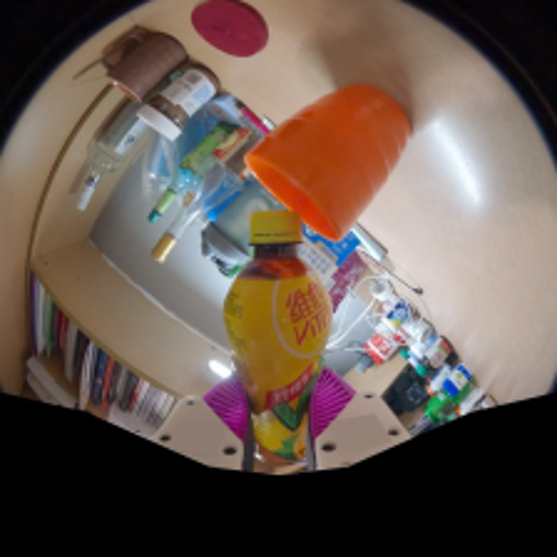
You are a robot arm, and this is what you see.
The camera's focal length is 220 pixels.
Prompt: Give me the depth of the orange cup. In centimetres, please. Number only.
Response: 8.4

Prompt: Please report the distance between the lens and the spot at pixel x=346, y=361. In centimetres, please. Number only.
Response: 82.3

